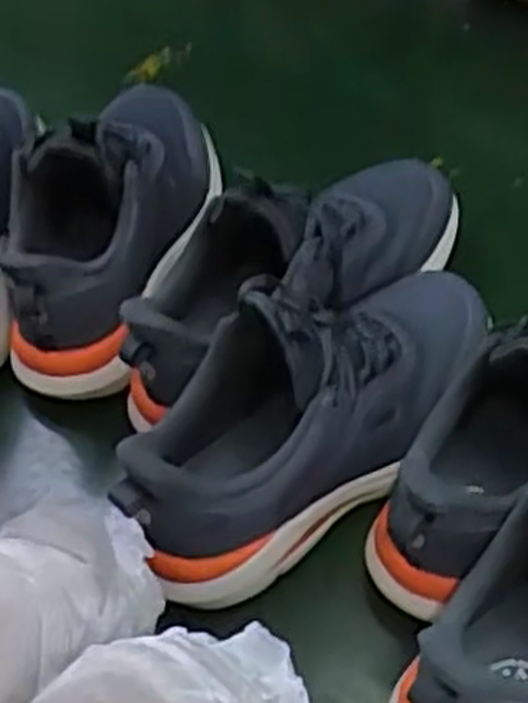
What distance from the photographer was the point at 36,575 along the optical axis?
465 mm

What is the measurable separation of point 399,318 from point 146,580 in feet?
0.779

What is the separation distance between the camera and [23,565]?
467 millimetres

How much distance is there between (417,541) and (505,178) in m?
0.391

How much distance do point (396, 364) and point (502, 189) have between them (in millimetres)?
259

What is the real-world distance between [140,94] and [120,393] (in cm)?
27.4

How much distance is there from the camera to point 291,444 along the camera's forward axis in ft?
1.889

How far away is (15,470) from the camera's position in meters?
0.718

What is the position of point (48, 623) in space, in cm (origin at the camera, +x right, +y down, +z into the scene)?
(-9.8, 12.3, 45.6)

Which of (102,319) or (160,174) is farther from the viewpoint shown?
(160,174)

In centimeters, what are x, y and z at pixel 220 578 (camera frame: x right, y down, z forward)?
(-2.6, 13.5, 59.6)

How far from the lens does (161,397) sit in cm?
66.4

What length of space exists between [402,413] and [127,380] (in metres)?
0.200

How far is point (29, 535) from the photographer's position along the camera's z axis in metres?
0.495

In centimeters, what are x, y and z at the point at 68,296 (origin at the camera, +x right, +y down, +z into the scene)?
(-12.9, -3.4, 69.7)

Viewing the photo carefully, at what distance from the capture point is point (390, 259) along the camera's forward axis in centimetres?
72.3

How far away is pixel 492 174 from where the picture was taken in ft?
2.754

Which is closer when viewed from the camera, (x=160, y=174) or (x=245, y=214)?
(x=245, y=214)

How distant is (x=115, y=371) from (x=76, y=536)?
232 mm

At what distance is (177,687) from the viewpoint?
40.7 centimetres
